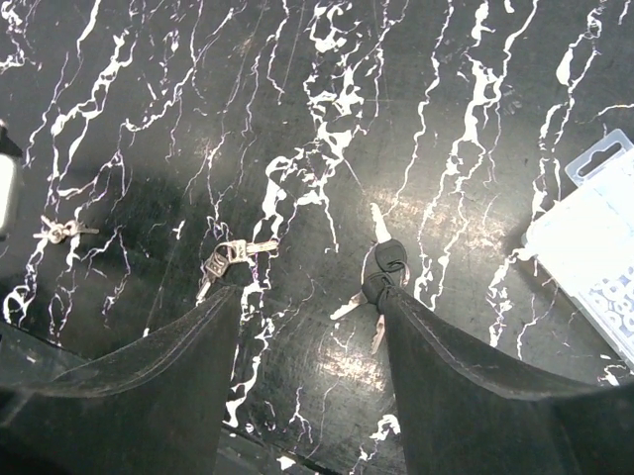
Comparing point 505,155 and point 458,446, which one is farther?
point 505,155

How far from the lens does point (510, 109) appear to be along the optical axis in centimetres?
31.8

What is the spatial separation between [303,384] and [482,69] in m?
0.276

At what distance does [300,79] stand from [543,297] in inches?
9.80

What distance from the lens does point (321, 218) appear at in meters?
0.337

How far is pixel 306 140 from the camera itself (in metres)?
0.346

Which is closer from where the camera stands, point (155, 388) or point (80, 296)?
point (155, 388)

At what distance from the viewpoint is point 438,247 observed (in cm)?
31.9

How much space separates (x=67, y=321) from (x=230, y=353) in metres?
0.305

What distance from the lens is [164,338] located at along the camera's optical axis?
0.315ft

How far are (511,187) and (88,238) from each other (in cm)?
35.1

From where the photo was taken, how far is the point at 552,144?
0.310 meters

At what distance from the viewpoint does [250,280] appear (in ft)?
1.128

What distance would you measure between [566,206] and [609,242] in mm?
35

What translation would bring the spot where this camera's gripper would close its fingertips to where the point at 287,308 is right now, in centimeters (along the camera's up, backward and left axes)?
(-3.5, -18.7, 2.0)

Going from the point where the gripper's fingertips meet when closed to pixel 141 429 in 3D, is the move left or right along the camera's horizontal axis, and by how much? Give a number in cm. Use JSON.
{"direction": "left", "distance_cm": 2.6}

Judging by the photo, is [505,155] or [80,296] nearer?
[505,155]

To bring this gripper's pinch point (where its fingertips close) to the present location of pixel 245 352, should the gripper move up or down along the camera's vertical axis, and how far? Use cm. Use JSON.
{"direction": "down", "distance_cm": 7.1}

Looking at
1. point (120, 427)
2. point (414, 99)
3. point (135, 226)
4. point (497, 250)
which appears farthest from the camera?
point (135, 226)

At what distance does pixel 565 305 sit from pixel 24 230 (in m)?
0.454

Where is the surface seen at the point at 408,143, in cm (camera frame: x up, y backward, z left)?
(7.2, -33.0, -7.0)

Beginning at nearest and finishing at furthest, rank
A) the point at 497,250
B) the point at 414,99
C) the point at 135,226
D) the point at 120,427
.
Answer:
the point at 120,427 → the point at 497,250 → the point at 414,99 → the point at 135,226

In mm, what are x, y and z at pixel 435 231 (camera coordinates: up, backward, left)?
(5, -320, -88)

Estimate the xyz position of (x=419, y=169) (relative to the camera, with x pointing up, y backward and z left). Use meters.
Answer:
(0.051, -0.327, -0.078)

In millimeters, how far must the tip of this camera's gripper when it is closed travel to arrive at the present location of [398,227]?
190

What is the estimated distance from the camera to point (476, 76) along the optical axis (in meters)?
0.325

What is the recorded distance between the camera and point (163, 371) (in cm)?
7.8
